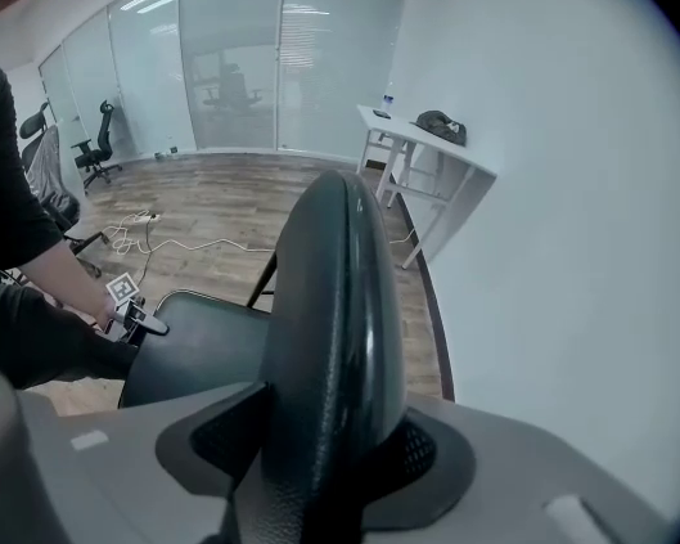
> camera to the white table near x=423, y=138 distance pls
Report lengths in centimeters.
Somewhere near 74.3 cm.
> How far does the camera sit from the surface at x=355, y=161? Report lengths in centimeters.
Maybe 231.9 cm.
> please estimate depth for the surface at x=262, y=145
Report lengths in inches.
85.1 in or so.
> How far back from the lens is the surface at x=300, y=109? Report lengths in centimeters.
185.4 cm.
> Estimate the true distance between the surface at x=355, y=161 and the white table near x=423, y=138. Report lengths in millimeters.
Best guess: 1781 mm.
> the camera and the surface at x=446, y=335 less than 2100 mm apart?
Yes.
